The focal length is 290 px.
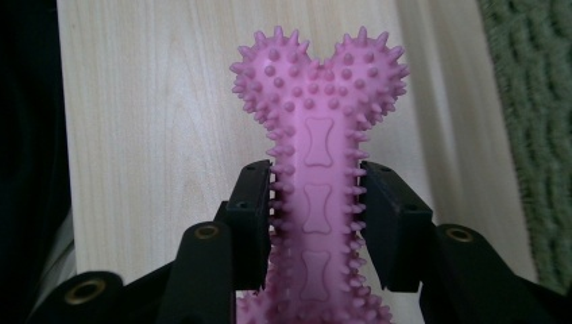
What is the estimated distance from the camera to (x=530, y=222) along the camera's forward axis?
143 millimetres

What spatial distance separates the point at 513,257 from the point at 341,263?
0.405ft

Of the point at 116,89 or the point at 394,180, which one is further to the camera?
the point at 116,89

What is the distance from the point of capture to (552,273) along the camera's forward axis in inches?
5.30

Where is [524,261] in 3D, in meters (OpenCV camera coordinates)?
(0.119, 0.049, 0.145)

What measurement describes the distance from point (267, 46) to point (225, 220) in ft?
0.154

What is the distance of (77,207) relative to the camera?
0.162 m

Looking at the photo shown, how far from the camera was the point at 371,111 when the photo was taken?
0.080 metres

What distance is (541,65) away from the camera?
12.8 cm

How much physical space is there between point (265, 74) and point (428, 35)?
12.5cm

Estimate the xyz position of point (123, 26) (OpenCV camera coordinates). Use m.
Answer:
(-0.096, -0.080, 0.172)

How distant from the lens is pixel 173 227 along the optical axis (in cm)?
15.8

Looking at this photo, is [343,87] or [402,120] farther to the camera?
[402,120]

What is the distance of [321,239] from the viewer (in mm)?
75

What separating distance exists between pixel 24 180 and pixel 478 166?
30.4 centimetres

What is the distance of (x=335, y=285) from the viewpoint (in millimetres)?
74

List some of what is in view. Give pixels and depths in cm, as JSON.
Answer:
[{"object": "pink spiky bone-shaped toy", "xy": [317, 135], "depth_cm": 7.6}]

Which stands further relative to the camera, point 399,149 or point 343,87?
point 399,149
